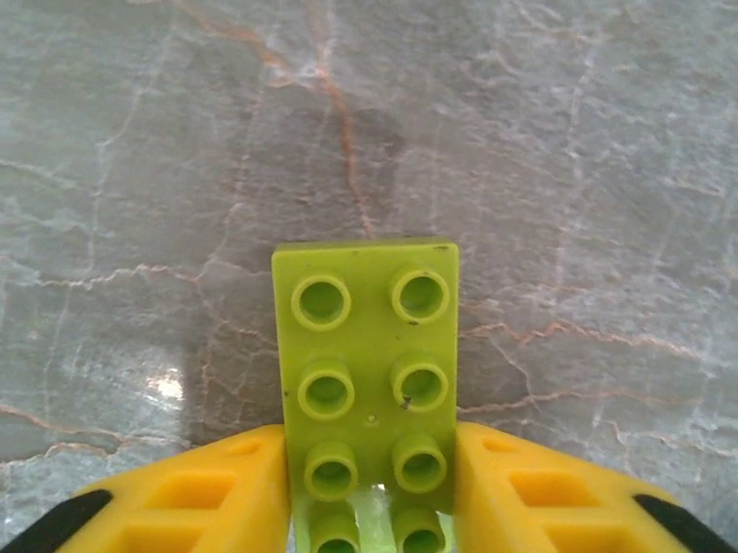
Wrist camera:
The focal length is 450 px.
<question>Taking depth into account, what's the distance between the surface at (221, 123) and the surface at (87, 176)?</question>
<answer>25 mm</answer>
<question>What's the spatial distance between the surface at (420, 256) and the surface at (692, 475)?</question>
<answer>88 mm</answer>
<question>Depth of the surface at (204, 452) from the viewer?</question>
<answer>76 mm</answer>
